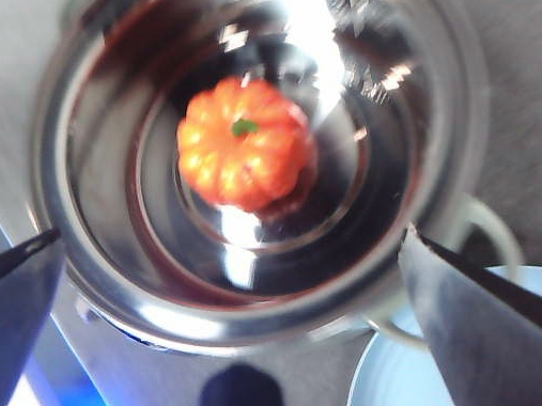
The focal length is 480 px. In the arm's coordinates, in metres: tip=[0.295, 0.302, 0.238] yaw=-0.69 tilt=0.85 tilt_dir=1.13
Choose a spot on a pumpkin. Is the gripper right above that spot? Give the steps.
Pumpkin: at (245, 150)
Where the gripper would land: (287, 292)
Error right in the picture ~ -0.024 m
Error up in the picture ~ 0.080 m
Picture right, in the arm's axes = (cos(yaw), sin(yaw)) = (cos(-0.69), sin(-0.69)) = (0.771, -0.637)
Picture up, in the arm's axes = (-sin(yaw), cos(yaw)) = (0.637, 0.771)
Move = error right * picture right + error up * picture up = -0.024 * (0.771, -0.637) + 0.080 * (0.637, 0.771) = (0.032, 0.077) m
Goal = tip + move = (0.295, 0.302) + (0.032, 0.077) = (0.327, 0.379) m
Distance to move = sqrt(0.032**2 + 0.077**2) = 0.083 m
Lined up (within 0.02 m)? 0.083 >= 0.02, so no
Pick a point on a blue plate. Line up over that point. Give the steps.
Blue plate: at (395, 374)
Where the gripper would land: (287, 292)
Error right in the picture ~ 0.045 m
Error up in the picture ~ -0.031 m
Picture right, in the arm's axes = (cos(yaw), sin(yaw)) = (cos(-0.69), sin(-0.69)) = (0.771, -0.637)
Picture up, in the arm's axes = (-sin(yaw), cos(yaw)) = (0.637, 0.771)
Move = error right * picture right + error up * picture up = 0.045 * (0.771, -0.637) + (-0.031) * (0.637, 0.771) = (0.015, -0.053) m
Goal = tip + move = (0.295, 0.302) + (0.015, -0.053) = (0.310, 0.249) m
Distance to move = sqrt(0.015**2 + (-0.053)**2) = 0.055 m
Lined up before the move (within 0.02 m)? 0.055 >= 0.02, so no
